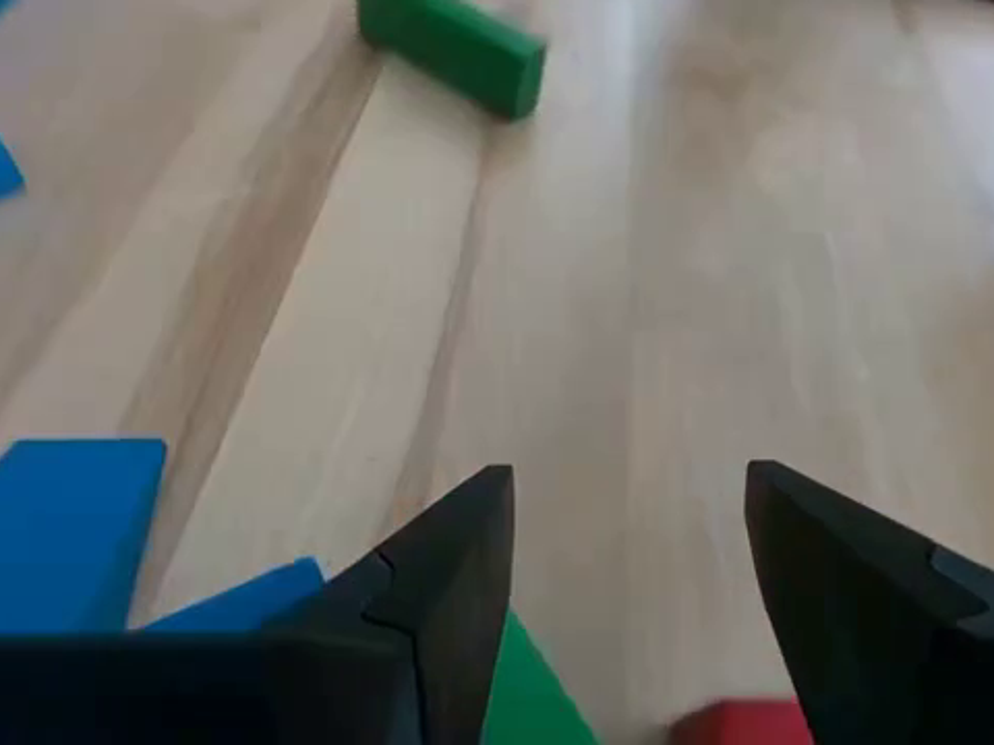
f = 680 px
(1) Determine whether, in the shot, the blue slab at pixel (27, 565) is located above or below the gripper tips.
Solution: below
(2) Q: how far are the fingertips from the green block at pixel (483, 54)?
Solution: around 17.9 centimetres
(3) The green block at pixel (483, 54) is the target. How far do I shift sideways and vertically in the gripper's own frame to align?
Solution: 3.9 centimetres left, 7.8 centimetres up
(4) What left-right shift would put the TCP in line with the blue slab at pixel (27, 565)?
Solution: 10.3 centimetres left
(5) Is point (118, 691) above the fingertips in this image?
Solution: no
